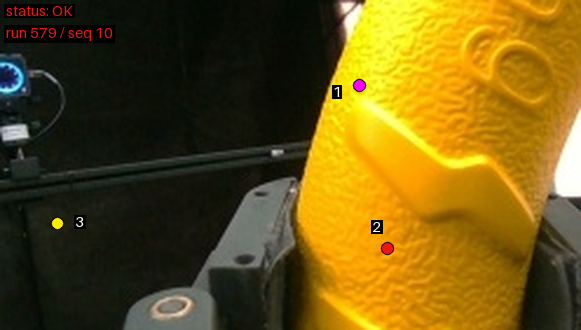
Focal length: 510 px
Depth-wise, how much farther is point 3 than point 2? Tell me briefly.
Roughly 1.016 m farther from the camera.
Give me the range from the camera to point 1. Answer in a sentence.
It's about 0.075 m away.
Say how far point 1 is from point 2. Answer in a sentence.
The distance is about 0.024 m.
